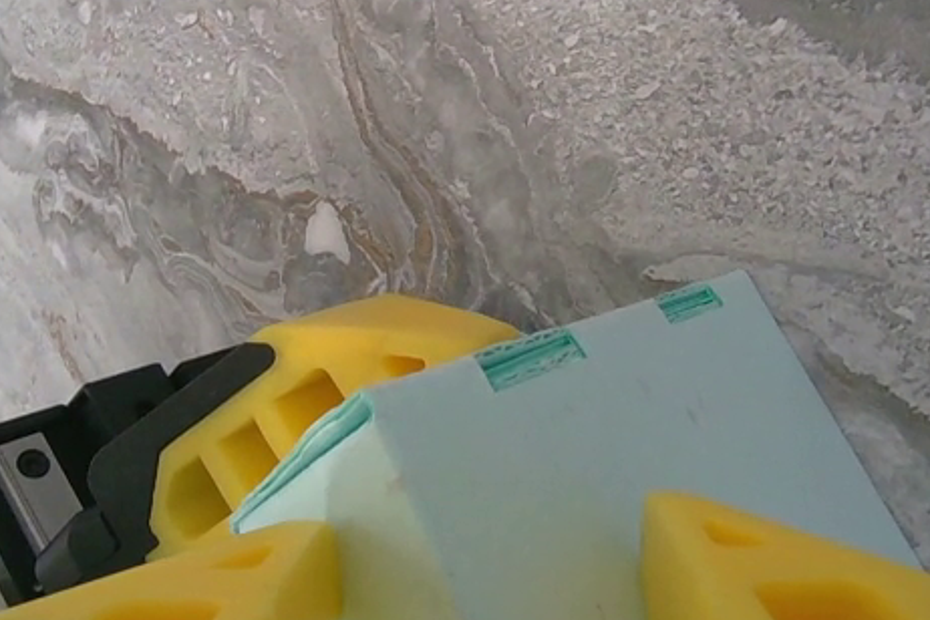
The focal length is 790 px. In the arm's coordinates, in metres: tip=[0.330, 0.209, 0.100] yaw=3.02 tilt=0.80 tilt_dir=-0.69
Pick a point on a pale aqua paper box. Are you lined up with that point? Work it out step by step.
Pale aqua paper box: pixel (482, 484)
Spot straight below the gripper: (482, 542)
Offset right in the picture ≈ 0.002 m
Offset up in the picture ≈ 0.008 m
Picture right, in the arm's axes = (cos(yaw), sin(yaw)) = (cos(3.02), sin(3.02)) = (-0.993, 0.121)
Picture up, in the arm's axes = (-sin(yaw), cos(yaw)) = (-0.121, -0.993)
Move = offset right × picture right + offset up × picture up = 0.002 × (-0.993, 0.121) + 0.008 × (-0.121, -0.993) = (-0.003, -0.008) m
Target = tip + move = (0.330, 0.209) + (-0.003, -0.008) = (0.327, 0.201) m
Distance to move = √((-0.003)² + (-0.008)²) = 0.009 m
Lined up (within 0.02 m)? 0.009 < 0.02, so yes
